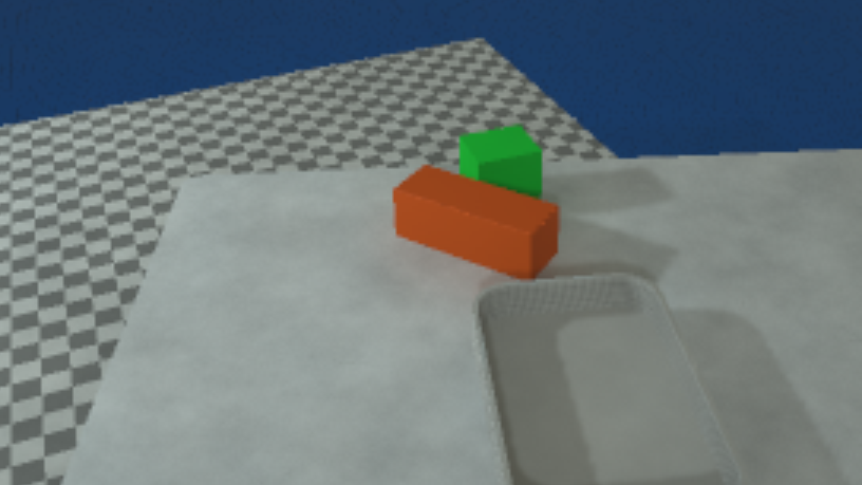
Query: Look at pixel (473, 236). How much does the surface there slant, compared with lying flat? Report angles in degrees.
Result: Roughly 89°.
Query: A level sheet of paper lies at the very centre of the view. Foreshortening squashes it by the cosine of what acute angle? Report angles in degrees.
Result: Roughly 55°.
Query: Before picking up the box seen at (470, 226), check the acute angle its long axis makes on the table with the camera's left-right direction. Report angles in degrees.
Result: Roughly 33°.
